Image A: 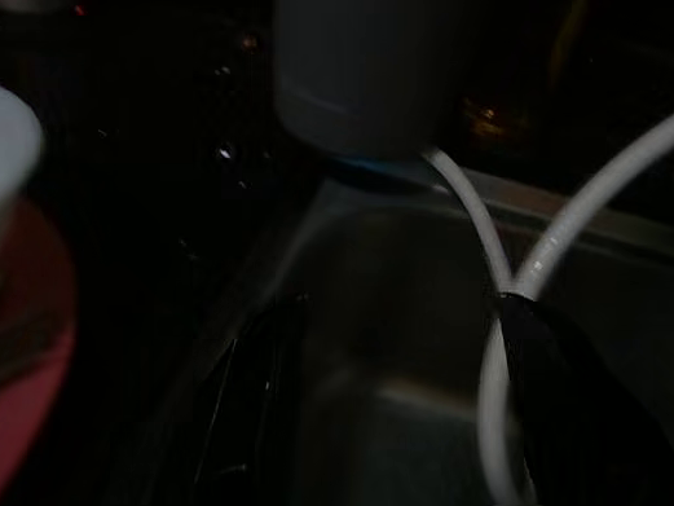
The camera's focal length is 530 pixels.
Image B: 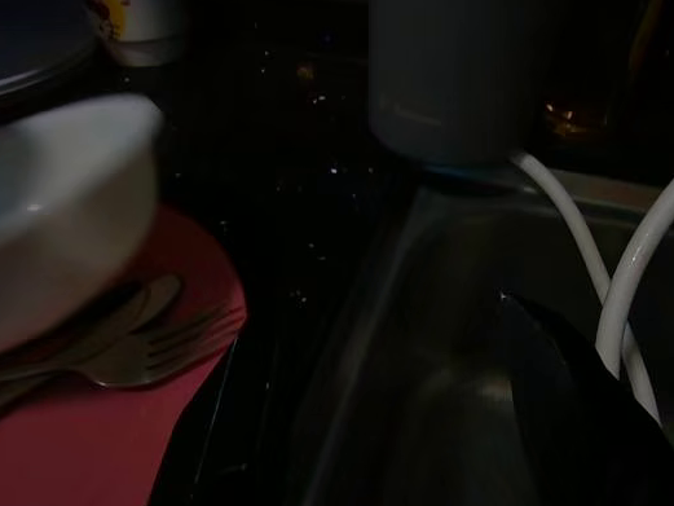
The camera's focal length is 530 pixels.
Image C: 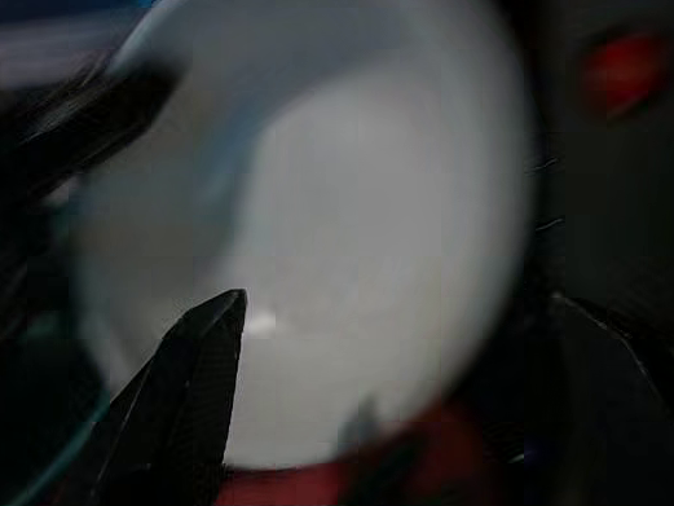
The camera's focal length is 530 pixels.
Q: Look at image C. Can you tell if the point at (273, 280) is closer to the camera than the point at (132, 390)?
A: nope
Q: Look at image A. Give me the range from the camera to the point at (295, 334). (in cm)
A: 9.8 cm
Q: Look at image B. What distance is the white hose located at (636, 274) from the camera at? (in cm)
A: 22.2 cm
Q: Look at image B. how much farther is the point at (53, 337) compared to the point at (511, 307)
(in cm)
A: 9.9 cm
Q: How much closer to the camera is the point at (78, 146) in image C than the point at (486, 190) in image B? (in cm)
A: 15.0 cm
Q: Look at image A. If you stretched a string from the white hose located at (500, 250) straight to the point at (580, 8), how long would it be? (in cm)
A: 14.7 cm
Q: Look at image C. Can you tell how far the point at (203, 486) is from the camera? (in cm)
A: 8.2 cm
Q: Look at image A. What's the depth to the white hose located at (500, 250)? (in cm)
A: 28.9 cm
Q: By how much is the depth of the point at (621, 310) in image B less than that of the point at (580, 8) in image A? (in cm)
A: 7.5 cm
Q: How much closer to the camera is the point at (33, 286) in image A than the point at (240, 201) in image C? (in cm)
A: 3.9 cm
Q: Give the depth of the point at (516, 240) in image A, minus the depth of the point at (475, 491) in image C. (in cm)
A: 8.0 cm
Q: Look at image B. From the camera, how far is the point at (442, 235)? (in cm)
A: 34.1 cm
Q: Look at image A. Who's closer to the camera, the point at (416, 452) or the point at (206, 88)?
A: the point at (206, 88)
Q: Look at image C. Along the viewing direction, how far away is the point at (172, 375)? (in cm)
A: 8.0 cm
